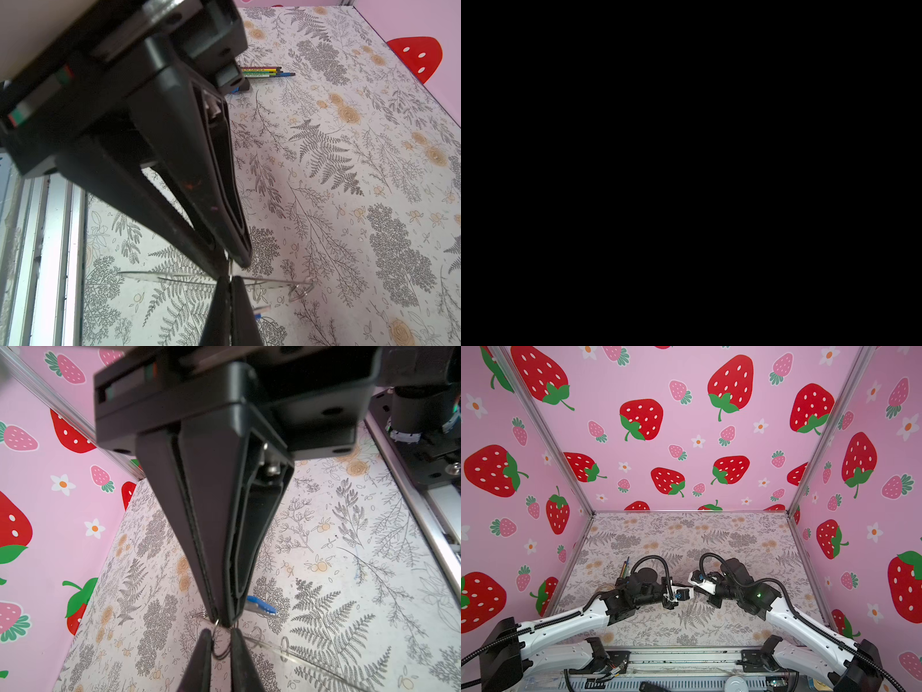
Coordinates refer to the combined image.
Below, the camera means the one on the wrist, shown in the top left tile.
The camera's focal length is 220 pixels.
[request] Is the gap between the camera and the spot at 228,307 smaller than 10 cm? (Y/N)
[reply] Y
